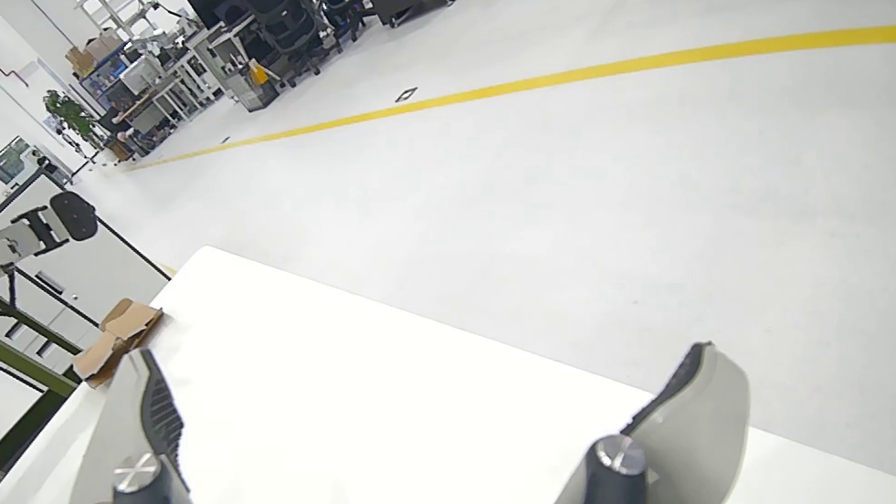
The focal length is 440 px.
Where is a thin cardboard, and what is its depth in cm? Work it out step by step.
Location: (129, 322)
Edge pixels: (82, 377), (145, 304)
Span in pixels = sqrt((145 - 82)^2 + (377 - 304)^2) = 96 px
True span ≈ 14.2 cm
Depth = focal length * true span / span in pixels = 440 * 14.2 / 96 = 65.1 cm
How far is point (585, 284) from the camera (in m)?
1.073
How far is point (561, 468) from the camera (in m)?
0.242
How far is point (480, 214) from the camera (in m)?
1.456
